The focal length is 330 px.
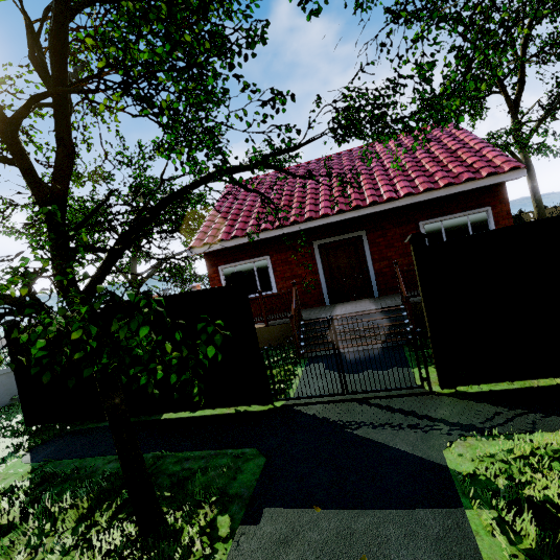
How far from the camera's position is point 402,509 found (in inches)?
138

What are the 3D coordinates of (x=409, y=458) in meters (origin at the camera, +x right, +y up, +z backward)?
(1.58, -2.19, -4.24)

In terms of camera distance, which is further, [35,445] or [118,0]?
[35,445]

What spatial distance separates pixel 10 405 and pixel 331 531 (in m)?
11.5

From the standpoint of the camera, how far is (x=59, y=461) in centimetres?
610

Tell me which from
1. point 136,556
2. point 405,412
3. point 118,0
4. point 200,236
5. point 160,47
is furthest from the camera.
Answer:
point 200,236

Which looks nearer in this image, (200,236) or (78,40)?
(78,40)

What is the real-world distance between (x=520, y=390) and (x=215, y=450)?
479cm

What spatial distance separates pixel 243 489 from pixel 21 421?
7.75 meters

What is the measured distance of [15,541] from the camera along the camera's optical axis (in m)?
4.21

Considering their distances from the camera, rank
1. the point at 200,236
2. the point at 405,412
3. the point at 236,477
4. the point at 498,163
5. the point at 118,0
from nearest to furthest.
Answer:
the point at 118,0
the point at 236,477
the point at 405,412
the point at 498,163
the point at 200,236

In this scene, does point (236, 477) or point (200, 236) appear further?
point (200, 236)

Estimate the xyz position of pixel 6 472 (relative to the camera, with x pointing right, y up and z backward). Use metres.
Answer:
(-5.08, -3.57, -6.14)

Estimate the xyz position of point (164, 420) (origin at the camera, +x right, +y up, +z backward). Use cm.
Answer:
(-238, -287, -686)

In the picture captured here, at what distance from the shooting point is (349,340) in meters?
8.72

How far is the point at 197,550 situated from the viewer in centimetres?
354

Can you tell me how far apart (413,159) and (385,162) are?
1.00 m

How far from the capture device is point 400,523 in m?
3.35

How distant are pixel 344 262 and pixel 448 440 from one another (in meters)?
7.44

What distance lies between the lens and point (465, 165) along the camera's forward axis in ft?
34.1

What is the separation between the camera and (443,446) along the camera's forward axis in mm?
4314

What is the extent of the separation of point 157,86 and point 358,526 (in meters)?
4.60

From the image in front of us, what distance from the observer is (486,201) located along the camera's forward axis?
33.3 ft
